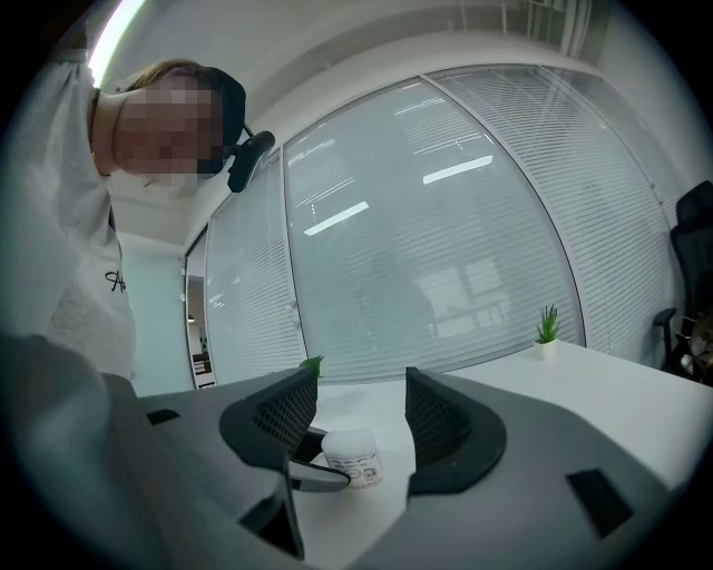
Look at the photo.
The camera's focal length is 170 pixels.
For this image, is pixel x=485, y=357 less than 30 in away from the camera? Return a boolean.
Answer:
True
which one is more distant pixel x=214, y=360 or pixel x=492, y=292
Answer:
pixel x=214, y=360
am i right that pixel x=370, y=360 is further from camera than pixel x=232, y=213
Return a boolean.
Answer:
False
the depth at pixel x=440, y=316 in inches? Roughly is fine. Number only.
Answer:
20
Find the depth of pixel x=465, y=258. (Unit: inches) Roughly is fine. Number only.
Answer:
19
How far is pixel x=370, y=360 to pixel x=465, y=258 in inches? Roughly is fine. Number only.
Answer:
19
